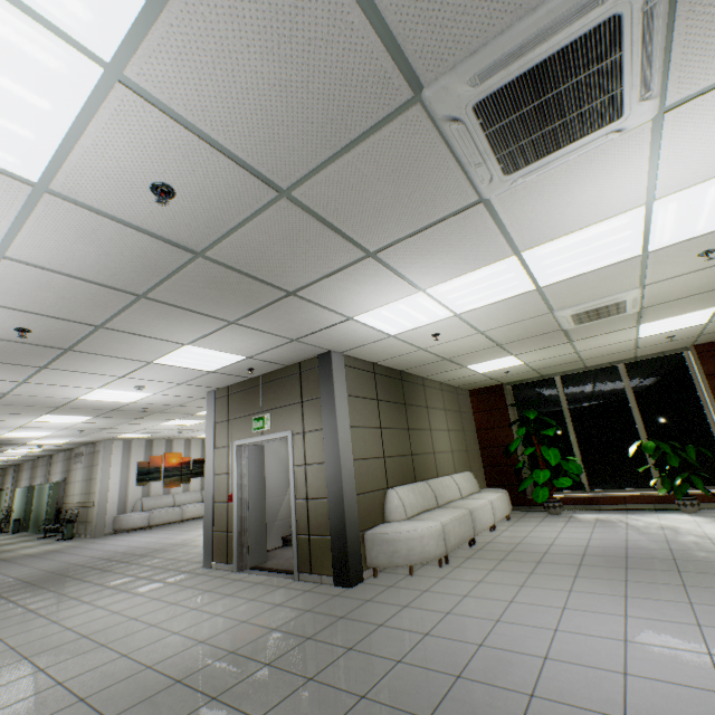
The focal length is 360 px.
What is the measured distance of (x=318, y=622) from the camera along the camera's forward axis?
374 centimetres

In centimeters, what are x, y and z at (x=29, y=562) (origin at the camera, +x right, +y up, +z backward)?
(-815, -509, -888)

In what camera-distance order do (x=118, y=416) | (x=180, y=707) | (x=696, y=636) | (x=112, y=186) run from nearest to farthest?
(x=112, y=186) < (x=180, y=707) < (x=696, y=636) < (x=118, y=416)

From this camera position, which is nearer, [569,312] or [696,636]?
[696,636]

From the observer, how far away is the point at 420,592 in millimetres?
4285

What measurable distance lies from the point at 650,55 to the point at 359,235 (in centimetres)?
186

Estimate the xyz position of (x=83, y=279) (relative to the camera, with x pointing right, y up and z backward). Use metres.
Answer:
(-2.38, 0.67, -3.10)

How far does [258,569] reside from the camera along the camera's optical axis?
6.08 m

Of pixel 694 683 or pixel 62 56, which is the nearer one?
pixel 62 56

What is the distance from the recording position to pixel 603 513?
7750 mm

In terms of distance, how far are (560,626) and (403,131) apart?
4126 millimetres

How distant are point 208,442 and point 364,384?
3484 millimetres

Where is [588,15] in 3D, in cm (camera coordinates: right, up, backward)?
(96, 142, -148)

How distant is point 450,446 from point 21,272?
7.97 m

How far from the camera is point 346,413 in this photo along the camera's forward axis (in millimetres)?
5527

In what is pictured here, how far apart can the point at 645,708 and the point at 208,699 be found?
9.45 feet

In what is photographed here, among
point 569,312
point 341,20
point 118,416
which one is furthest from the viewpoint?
point 118,416

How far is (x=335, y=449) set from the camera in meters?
5.23

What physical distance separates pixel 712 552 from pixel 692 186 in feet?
15.6

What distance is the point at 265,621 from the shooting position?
3.91m

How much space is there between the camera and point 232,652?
3.29 metres

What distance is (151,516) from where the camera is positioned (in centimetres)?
1299

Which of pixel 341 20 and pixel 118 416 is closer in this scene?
pixel 341 20
